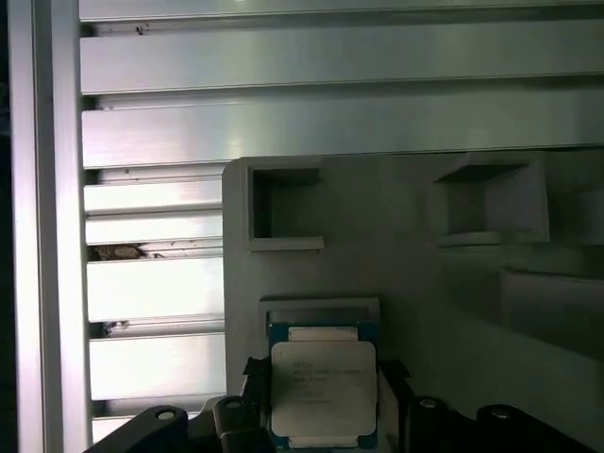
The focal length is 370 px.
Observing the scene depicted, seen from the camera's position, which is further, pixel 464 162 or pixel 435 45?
pixel 435 45

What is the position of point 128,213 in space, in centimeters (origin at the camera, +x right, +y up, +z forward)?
(-9.1, 0.9, 19.5)

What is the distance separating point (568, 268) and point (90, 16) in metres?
0.29

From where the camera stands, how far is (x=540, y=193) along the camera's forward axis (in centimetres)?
15.3

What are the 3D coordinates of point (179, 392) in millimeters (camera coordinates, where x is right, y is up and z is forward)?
(-63, -83, 191)

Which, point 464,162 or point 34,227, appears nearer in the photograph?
point 464,162

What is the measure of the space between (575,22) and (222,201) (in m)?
0.22

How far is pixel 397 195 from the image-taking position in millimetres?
191

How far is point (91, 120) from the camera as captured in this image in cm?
19.5

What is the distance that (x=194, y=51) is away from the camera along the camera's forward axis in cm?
19.8

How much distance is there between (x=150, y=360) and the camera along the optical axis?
0.19 m

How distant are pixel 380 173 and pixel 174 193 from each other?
108 millimetres

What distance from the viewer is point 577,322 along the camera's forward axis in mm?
142

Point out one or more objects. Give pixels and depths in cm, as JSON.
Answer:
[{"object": "grey holder block", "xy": [472, 331], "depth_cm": 19.0}, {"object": "ribbed aluminium table", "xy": [329, 67], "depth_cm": 19.9}]

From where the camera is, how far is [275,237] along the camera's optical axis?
0.620 feet

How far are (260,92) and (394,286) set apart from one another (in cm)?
12.3

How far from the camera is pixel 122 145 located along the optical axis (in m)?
0.20
